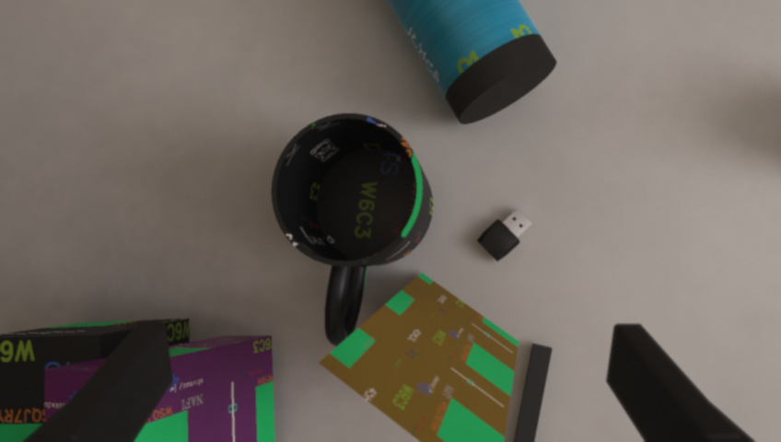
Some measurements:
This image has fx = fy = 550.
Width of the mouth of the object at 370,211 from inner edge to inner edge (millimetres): 68
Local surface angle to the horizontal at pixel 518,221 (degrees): 0
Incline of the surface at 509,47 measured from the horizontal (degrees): 13
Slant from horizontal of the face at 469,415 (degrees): 78
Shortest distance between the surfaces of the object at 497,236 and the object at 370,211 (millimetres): 29
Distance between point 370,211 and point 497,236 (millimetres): 75
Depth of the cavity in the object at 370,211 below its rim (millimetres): 67
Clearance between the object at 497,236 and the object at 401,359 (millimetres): 30
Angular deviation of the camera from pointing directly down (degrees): 10
